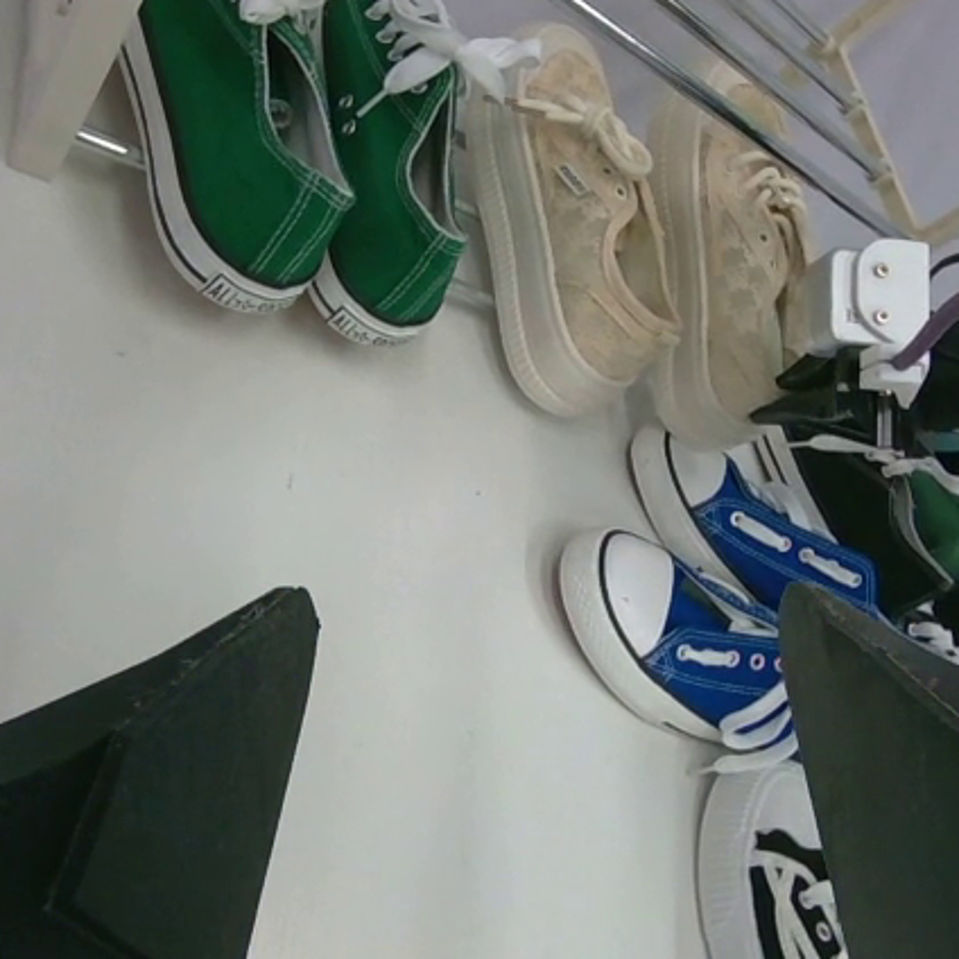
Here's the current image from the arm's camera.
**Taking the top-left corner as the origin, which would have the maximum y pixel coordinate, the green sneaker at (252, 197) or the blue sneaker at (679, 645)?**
The blue sneaker

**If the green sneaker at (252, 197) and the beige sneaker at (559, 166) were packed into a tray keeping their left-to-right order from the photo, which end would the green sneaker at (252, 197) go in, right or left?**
Left

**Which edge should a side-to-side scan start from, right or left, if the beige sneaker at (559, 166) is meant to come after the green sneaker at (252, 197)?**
Left

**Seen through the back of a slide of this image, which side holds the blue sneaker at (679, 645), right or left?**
Left

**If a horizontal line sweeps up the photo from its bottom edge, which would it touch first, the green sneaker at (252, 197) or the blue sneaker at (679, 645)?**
The blue sneaker

